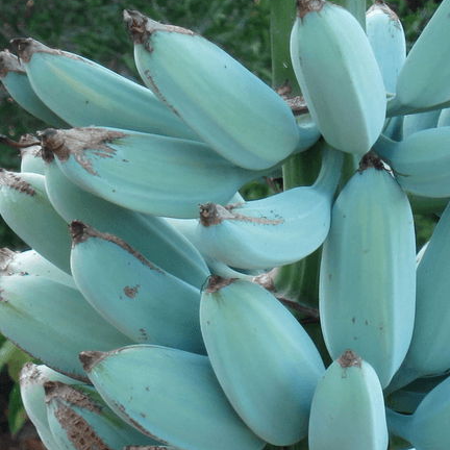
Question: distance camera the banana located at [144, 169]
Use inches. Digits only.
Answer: 23.7

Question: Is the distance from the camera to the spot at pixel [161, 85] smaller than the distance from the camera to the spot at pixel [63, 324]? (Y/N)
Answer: Y.

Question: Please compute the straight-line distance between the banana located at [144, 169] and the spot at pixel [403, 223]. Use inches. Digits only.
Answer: 6.1

